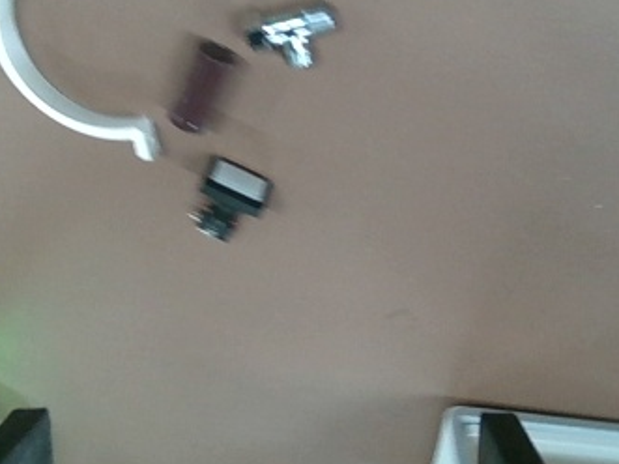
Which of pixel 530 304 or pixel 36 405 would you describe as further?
pixel 36 405

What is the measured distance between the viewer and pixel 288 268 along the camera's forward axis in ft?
1.984

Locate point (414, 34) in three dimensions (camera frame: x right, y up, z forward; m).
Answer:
(0.072, 0.135, 0.489)

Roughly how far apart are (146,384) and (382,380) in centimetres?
22.0

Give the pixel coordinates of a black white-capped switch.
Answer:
(230,193)

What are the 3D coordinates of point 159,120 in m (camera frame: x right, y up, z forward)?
(-0.113, 0.084, 0.541)

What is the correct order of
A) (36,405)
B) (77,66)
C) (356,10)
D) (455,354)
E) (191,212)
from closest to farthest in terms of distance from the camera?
1. (356,10)
2. (77,66)
3. (191,212)
4. (455,354)
5. (36,405)

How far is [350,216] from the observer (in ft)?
1.878

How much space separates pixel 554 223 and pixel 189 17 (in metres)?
0.314

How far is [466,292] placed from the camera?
60.2 cm

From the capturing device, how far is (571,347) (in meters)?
0.623

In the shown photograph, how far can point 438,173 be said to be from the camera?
0.545m

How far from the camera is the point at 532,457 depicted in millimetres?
132

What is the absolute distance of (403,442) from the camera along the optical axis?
2.304 ft

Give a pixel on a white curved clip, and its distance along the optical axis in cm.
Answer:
[0, 17], 49.2 cm

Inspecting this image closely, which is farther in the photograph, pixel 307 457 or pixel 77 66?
pixel 307 457

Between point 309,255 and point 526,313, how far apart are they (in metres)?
0.187

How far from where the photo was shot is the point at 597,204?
54.8cm

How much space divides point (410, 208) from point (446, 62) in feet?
0.395
